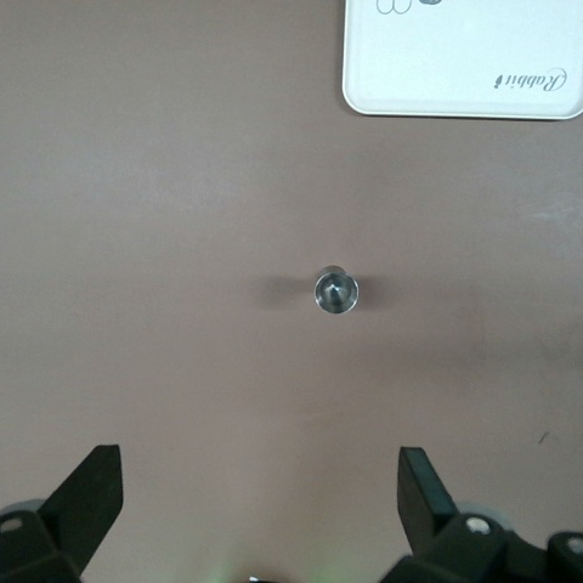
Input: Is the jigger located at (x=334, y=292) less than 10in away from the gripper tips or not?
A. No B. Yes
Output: A. No
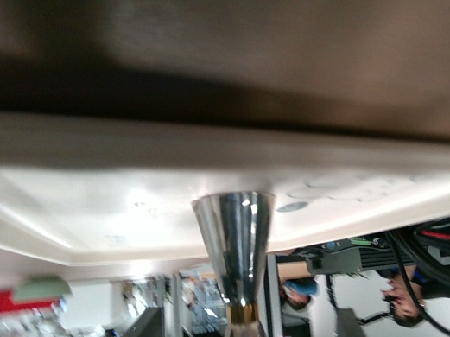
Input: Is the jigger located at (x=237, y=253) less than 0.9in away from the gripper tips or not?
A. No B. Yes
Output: A. No
